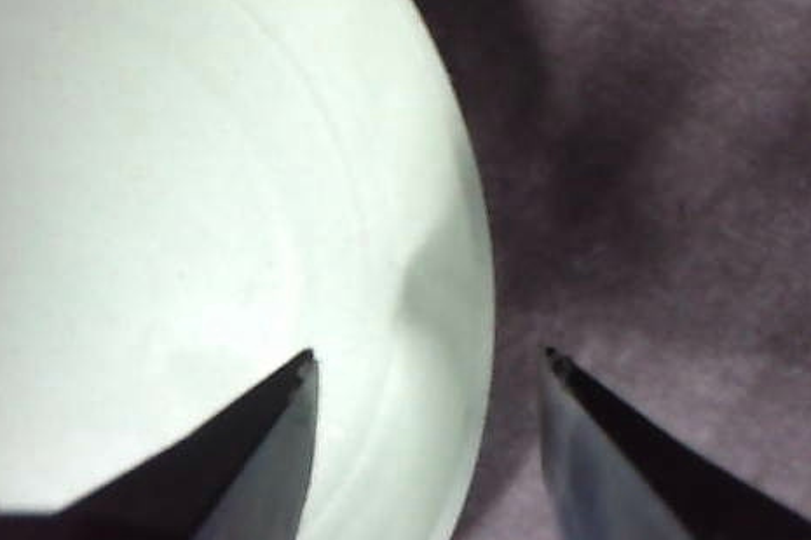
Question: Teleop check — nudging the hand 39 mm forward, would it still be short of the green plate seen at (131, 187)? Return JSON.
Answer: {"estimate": true}

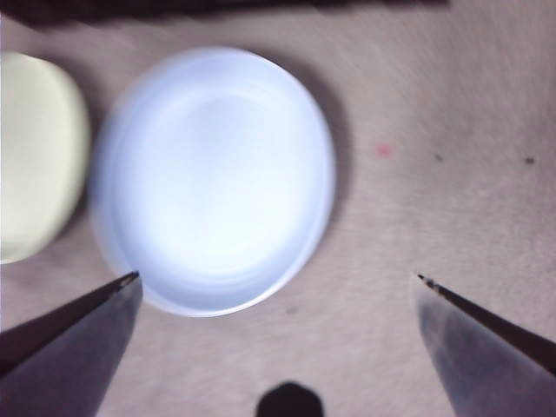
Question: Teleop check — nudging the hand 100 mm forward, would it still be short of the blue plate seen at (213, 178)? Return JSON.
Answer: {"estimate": true}

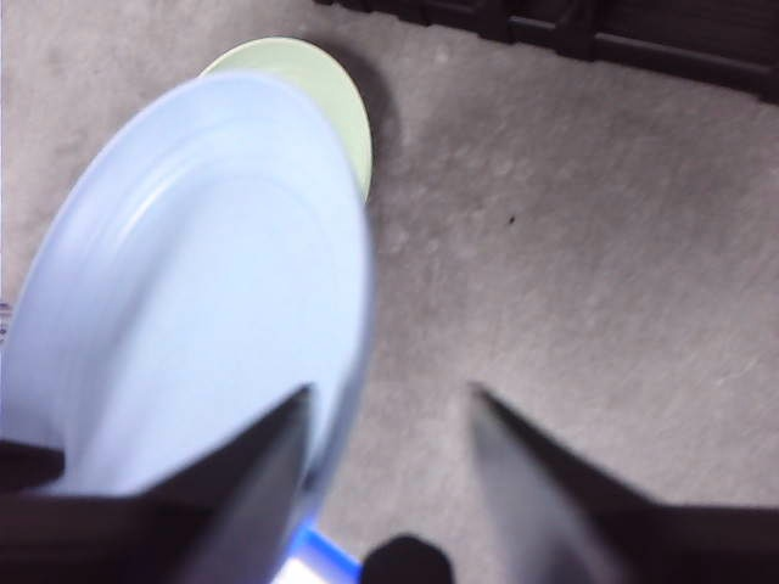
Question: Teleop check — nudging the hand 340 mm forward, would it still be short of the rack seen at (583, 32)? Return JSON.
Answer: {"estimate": false}

